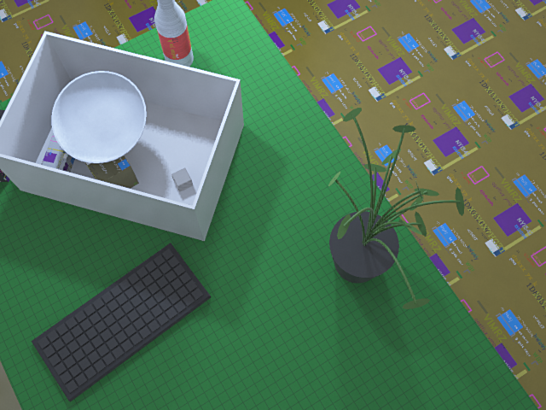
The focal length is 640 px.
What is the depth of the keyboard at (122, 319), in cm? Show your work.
Physical size ≈ 30.0 cm
Edges: (50, 371), (191, 271)
Size in pixels = √((191 − 50)² + (371 − 271)²) = 173 px
Distance from the camera = focal length × physical size ÷ size in pixels = 640 × 30.0 ÷ 173 = 111.0 cm
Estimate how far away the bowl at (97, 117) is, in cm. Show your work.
Physical size ≈ 16.9 cm
Edges: (52, 117), (145, 117)
Size in pixels = 145 − 52 = 93 px
Distance from the camera = focal length × physical size ÷ size in pixels = 640 × 16.9 ÷ 93 = 116.3 cm
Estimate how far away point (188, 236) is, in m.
1.216
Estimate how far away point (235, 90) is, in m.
1.142
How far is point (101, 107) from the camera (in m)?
1.205
